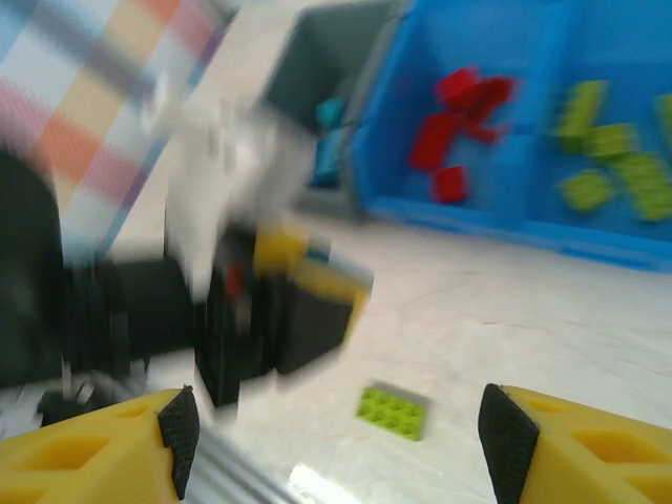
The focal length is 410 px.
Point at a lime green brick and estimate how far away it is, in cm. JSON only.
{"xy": [586, 191], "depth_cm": 37.0}
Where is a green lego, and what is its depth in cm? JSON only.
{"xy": [402, 417], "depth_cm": 38.3}
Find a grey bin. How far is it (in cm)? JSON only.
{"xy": [337, 47], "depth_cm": 55.1}
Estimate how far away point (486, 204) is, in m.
0.434
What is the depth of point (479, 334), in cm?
39.4
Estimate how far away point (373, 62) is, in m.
0.428
